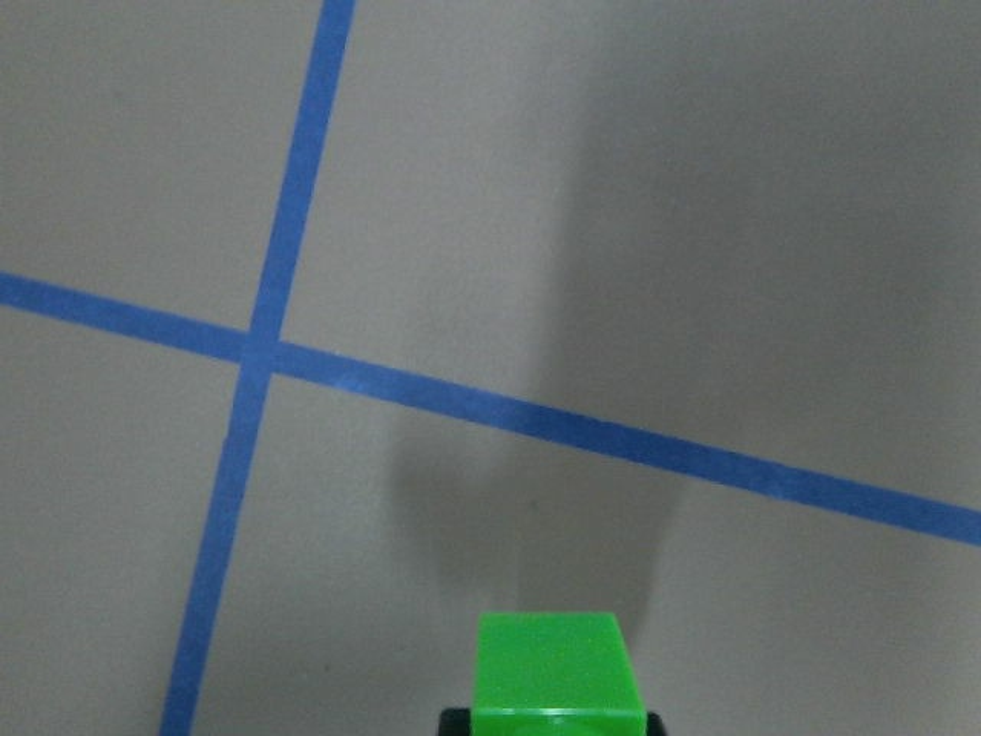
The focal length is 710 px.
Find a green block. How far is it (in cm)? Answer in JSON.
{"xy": [555, 666], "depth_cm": 13.9}
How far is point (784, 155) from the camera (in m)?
0.21
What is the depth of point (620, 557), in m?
0.21
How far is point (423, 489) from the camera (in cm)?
21.6
